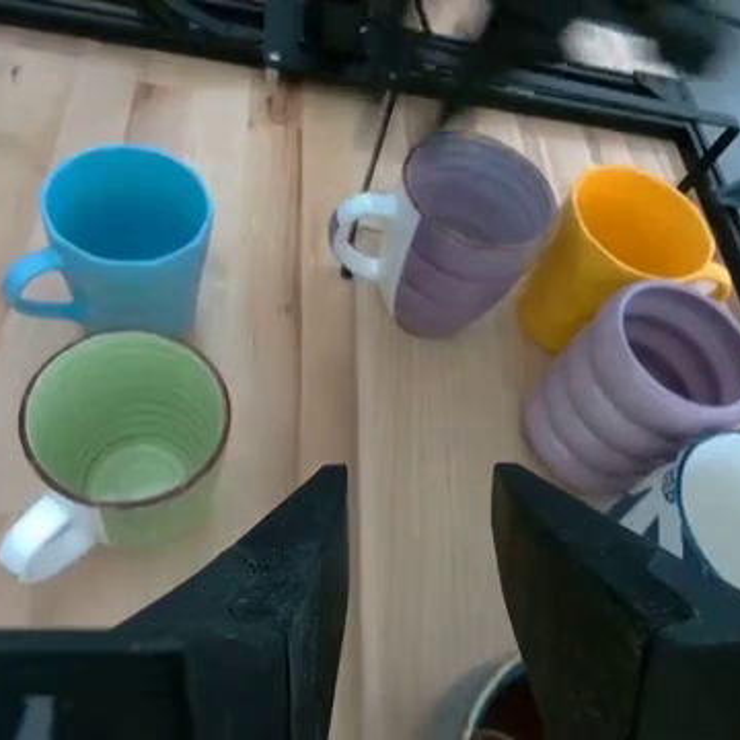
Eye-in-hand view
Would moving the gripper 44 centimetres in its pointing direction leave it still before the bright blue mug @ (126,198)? no
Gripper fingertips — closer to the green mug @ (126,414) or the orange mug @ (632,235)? the green mug
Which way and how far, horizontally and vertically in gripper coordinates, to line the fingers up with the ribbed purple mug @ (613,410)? right 11.3 centimetres, down 7.8 centimetres
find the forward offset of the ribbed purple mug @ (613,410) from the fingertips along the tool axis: about 20.8 centimetres
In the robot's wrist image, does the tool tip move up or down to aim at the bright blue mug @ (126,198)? up
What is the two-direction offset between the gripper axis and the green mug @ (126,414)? left 13.7 centimetres, down 8.8 centimetres
